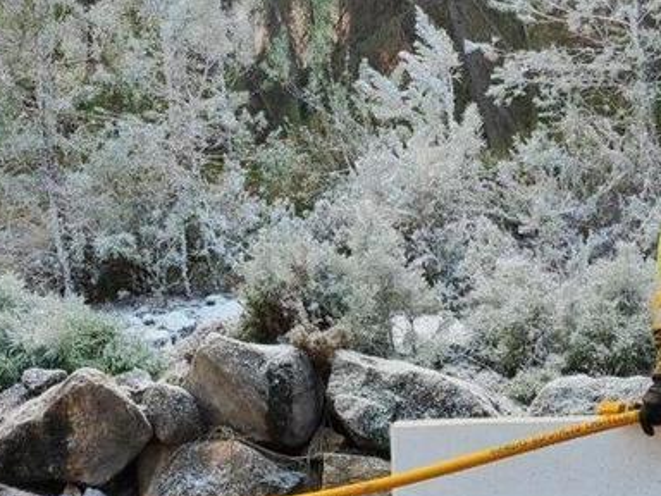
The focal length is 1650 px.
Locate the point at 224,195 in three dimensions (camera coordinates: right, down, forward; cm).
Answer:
(-77, -38, 1202)

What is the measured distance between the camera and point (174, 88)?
12.4m

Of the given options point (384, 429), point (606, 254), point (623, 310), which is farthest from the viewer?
point (606, 254)

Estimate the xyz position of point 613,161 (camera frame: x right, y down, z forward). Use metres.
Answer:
(2.07, -0.64, 12.02)

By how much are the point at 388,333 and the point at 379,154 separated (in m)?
2.64

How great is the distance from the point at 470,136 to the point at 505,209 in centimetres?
74

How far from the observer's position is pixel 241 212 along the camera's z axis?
12008 mm

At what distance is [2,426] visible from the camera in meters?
8.20

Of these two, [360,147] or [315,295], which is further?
[360,147]

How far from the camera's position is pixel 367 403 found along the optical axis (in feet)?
25.5

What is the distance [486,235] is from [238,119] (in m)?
3.30

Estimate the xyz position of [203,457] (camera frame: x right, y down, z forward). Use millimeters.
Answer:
(-609, 1007, 7966)

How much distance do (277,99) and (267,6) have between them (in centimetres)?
116

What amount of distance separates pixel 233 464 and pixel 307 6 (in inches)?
448

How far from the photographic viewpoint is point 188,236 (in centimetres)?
1195

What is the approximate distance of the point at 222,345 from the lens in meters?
8.09

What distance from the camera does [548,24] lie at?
573 inches

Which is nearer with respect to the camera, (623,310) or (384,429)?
(384,429)

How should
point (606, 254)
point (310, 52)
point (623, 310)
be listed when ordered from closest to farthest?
point (623, 310) → point (606, 254) → point (310, 52)

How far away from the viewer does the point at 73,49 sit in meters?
12.0

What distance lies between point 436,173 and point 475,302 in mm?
1433

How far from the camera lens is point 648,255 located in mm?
10799

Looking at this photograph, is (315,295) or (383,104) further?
(383,104)
